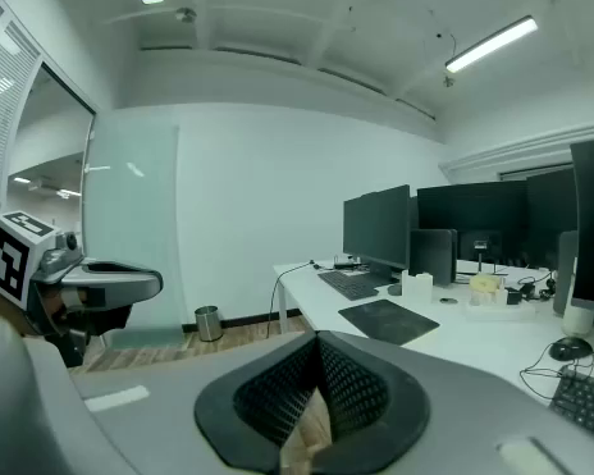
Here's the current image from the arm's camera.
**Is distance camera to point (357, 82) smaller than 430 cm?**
yes

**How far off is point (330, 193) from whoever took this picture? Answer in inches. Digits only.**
90.4

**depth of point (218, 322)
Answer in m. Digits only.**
1.810

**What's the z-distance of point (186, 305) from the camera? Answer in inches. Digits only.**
72.3

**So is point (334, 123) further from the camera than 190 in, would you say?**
no

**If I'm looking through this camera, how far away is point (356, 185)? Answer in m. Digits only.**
2.400

